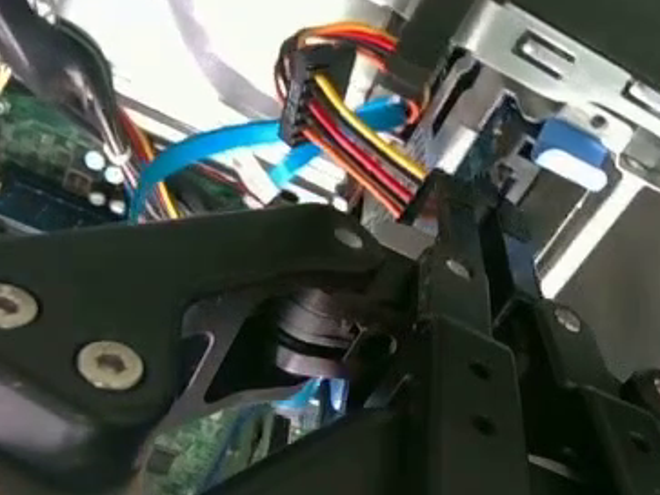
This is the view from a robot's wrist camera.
Operator: Can you estimate how far the spot at (426, 115) is from the spot at (637, 252)? [centimetres] Reply in plain English.
Robot: About 10.0cm.
Operator: Depth of the spot at (637, 252) from the viewer? [centimetres] Reply in plain English.
Robot: About 25.3cm.
Operator: Next: the spot at (555, 20) or the spot at (426, 115), which is closer to the camera? Reply in plain English.
Robot: The spot at (555, 20).
Operator: Tell me the distance from the viewpoint to the spot at (613, 306). [centimetres] Reply in plain English.
Robot: 25.5cm.
Operator: Okay, the spot at (590, 301) versus the spot at (173, 346): which one's closer to the camera? Reply in plain English.
Robot: The spot at (173, 346), by the look of it.
Operator: How far from the camera would you say the spot at (410, 126) is? [centimetres] Reply in plain English.
Robot: 21.8cm.
